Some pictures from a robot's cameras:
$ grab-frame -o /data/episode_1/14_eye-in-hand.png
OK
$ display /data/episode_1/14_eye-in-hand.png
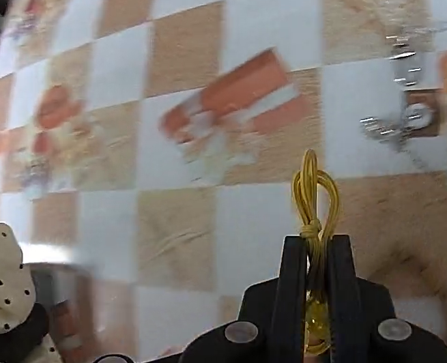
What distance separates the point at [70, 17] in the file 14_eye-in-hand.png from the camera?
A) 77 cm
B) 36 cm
B
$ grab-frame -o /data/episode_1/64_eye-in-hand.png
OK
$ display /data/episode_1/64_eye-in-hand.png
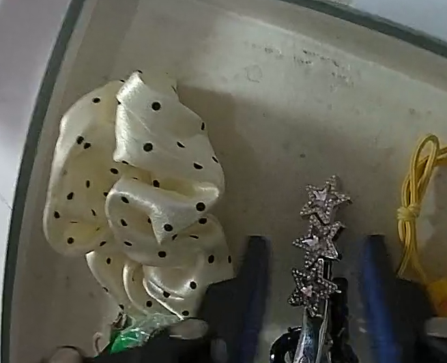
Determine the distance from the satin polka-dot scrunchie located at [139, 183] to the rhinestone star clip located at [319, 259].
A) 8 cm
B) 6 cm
B
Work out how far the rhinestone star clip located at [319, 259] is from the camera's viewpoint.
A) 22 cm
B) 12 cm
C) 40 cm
B
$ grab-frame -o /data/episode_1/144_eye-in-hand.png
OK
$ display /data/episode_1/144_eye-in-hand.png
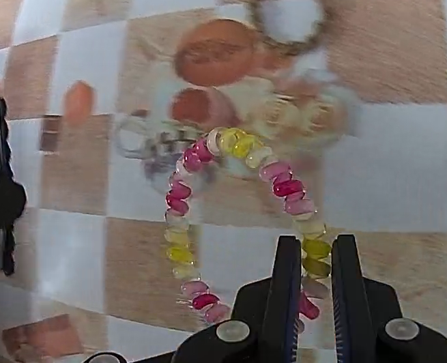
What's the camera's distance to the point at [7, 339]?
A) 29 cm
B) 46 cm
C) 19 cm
A
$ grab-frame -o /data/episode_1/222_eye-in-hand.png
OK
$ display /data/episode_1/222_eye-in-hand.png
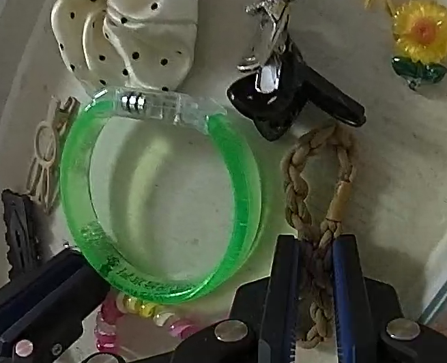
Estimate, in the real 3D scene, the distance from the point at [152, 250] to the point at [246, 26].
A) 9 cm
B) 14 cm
A
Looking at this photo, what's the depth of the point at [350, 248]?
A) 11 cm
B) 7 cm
A
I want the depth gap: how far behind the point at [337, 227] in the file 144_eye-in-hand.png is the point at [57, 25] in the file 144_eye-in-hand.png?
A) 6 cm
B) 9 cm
B
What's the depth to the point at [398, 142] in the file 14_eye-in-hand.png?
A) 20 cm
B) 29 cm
A
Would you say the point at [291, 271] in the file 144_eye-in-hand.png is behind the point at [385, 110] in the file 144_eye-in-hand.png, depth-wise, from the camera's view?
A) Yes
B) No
B
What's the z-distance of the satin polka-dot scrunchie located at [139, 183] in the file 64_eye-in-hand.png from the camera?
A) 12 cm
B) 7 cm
A
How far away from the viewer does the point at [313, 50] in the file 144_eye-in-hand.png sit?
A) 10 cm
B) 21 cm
B
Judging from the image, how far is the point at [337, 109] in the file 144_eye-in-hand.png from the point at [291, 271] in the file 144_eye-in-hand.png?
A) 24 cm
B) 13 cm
B
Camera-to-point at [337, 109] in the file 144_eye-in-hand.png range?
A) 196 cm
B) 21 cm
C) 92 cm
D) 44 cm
B
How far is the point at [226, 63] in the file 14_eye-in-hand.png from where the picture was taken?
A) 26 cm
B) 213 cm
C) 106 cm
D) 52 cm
A
